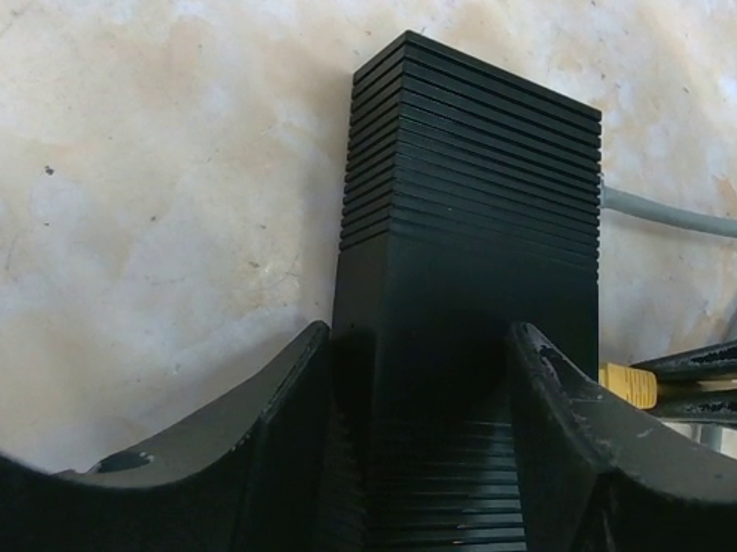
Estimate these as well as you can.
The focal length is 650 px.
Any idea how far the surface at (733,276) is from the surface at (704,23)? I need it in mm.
About 110 mm.
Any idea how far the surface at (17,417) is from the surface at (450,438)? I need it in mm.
About 85 mm.
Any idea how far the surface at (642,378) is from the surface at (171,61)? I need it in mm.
About 150 mm.
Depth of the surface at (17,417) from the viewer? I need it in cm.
About 12.7 cm.
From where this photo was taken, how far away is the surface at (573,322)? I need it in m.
About 0.159 m.
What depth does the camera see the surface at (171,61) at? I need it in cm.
About 15.1 cm.
